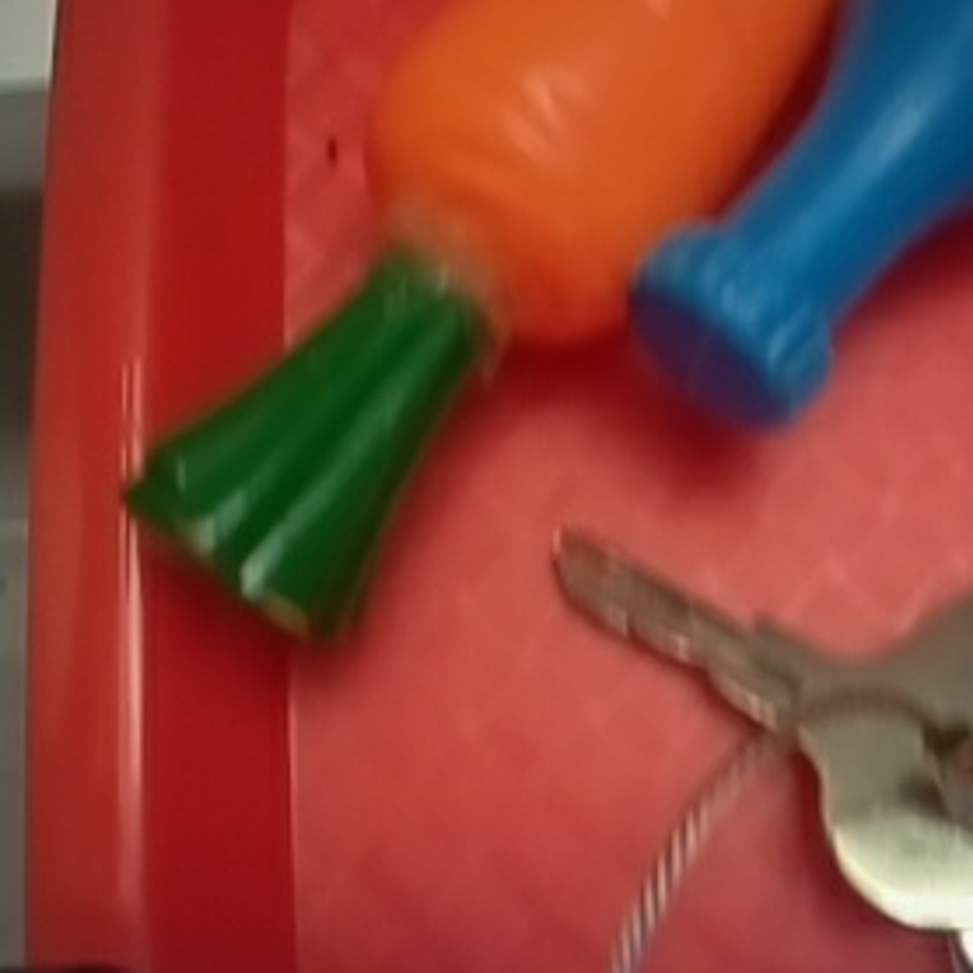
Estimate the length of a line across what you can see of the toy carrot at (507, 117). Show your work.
True size ~ 2.6 cm
Endpoints: (413, 43), (658, 236)
Size in the image = sqrt((658 - 413)**2 + (236 - 43)**2) = 312 px
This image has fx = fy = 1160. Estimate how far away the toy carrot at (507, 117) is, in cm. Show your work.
Depth = focal length * true size / size in the image = 1160 * 2.6 / 312 = 9.7 cm
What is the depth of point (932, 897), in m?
0.095
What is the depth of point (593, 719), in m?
0.106
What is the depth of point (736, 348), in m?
0.089
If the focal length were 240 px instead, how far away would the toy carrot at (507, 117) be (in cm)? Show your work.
Depth = focal length * true size / size in the image = 240 * 2.6 / 312 = 2.0 cm
